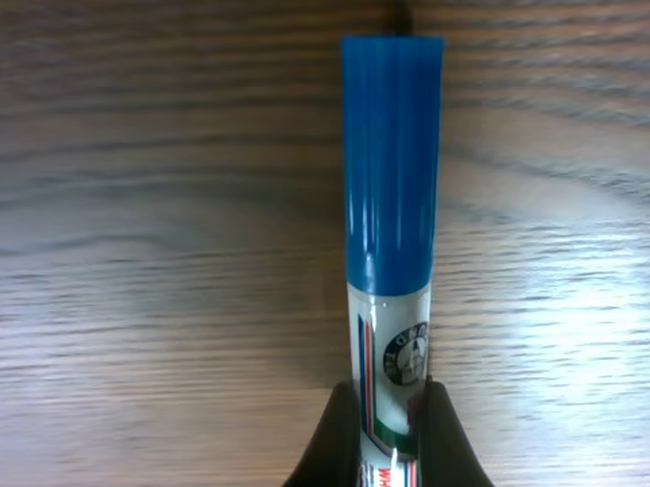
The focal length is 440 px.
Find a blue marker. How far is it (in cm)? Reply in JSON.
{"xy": [393, 62], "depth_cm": 6.0}
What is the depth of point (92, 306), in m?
0.095
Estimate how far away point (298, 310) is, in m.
0.093
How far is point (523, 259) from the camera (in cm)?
8.6
